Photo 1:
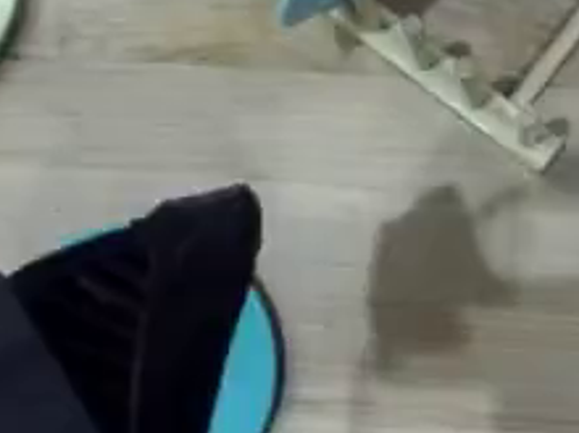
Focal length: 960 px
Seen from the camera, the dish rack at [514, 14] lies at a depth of 38 cm.
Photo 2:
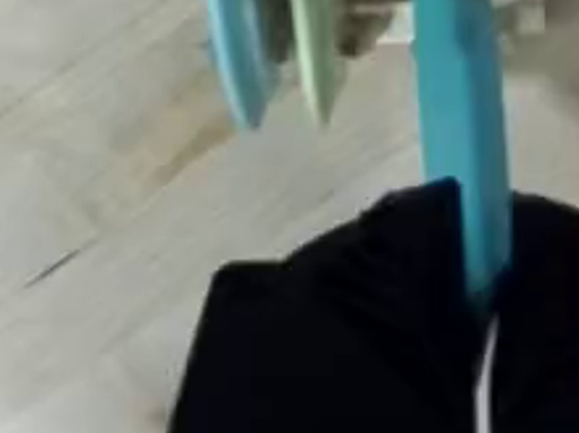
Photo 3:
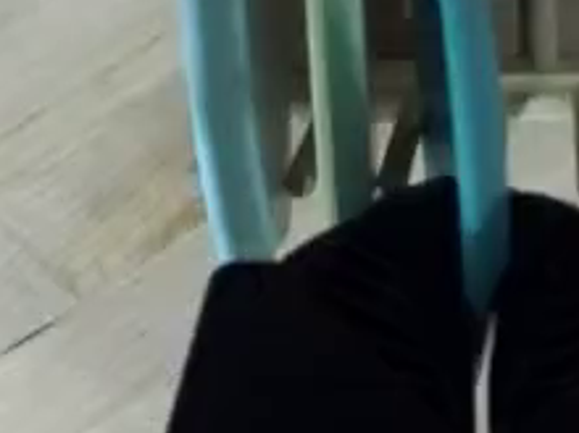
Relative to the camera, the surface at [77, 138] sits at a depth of 34 cm.
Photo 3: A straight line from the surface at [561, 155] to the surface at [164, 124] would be 13 cm long.
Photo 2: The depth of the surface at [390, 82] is 38 cm.
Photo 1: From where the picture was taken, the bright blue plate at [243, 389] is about 39 cm away.
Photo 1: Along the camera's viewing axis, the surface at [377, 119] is 39 cm out.
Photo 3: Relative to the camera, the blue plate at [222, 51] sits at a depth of 20 cm.
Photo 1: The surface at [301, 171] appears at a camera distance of 39 cm.
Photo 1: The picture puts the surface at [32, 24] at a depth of 42 cm.
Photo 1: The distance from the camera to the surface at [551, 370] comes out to 37 cm.
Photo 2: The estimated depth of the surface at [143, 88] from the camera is 41 cm.
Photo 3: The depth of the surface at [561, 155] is 30 cm.
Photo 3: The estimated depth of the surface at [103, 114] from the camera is 33 cm.
